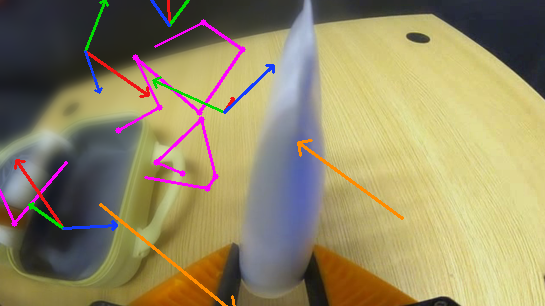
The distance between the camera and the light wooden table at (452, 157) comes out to 0.326 metres.
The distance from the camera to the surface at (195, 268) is 0.122 metres.
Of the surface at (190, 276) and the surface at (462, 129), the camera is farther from the surface at (462, 129).
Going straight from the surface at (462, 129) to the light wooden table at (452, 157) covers 0.067 metres.
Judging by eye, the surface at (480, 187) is 0.288 metres from the camera.
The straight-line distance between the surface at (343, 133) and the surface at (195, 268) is 0.316 metres.
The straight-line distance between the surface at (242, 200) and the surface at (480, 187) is 0.322 metres.
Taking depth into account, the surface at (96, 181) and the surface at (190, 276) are 0.366 metres apart.
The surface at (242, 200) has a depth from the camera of 0.345 metres.
